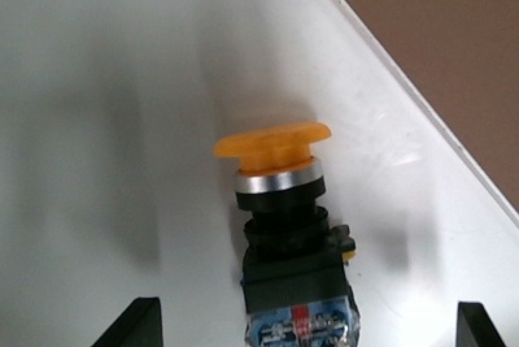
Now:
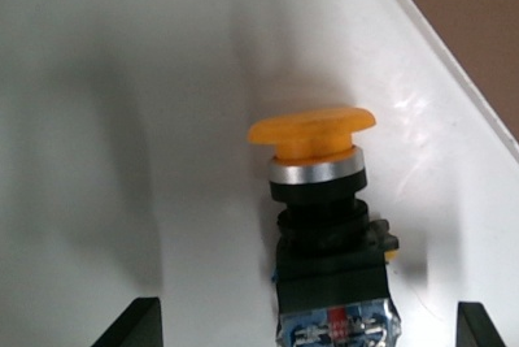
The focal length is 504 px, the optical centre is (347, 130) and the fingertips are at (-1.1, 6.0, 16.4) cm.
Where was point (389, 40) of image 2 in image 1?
[345, 59]
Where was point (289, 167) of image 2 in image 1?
[252, 177]
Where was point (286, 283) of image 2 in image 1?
[252, 285]
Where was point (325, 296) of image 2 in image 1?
[288, 296]
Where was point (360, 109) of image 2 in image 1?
[317, 123]
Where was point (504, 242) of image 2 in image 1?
[459, 242]
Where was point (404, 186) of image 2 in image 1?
[364, 192]
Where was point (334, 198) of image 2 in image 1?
[294, 204]
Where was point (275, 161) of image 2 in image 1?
[240, 173]
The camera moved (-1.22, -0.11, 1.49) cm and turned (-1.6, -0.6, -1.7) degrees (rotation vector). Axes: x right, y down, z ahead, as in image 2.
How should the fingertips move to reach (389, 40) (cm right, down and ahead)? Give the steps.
Match in image 1: (345, 59)
Lens distortion: small
Without the rotation = (345, 59) rotated by (1.6, 0.6, 1.7) degrees = (353, 45)
Shift in x = 353 - 389 = -36 px
Pixels from centre = 353 - 347 = 6 px
Depth = (focal length * move right - pixels from centre * move ahead) / shift = (504 * (-1.22) - 6 * 1.49) / (-36) = (-614.88 - 8.94) / (-36) = -623.82 / (-36) = 17.3 cm
Right of the camera = (x - centre x) * depth / focal length = (389 - 347) * 17.3 / 504 = 1.4 cm
Down from the camera = (y - centre y) * depth / focal length = (40 - 130) * 17.3 / 504 = -3.1 cm
Offset = (right, down, depth) - fingertips = (1.4, -3.1, 17.3) - (-1.1, 6.0, 16.4) = (2.5, -9.1, 0.9) cm
Between the fingers? no
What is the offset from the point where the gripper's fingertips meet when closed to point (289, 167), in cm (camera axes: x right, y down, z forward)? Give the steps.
Match in image 1: (252, 177)
Lens distortion: small
Without the rotation = (252, 177) rotated by (1.6, 0.6, 1.7) degrees = (257, 160)
Shift in x = 257 - 289 = -32 px
Pixels from centre = 257 - 347 = -90 px
Depth = (focal length * move right - pixels from centre * move ahead) / shift = (504 * (-1.22) - (-90) * 1.49) / (-32) = (-614.88 - (-134.1)) / (-32) = -480.78 / (-32) = 15.0 cm
Right of the camera = (x - centre x) * depth / focal length = (289 - 347) * 15.0 / 504 = -1.7 cm
Down from the camera = (y - centre y) * depth / focal length = (167 - 130) * 15.0 / 504 = 1.1 cm
Offset = (right, down, depth) - fingertips = (-1.7, 1.1, 15.0) - (-1.1, 6.0, 16.4) = (-0.6, -4.9, -1.4) cm
Between the fingers? no
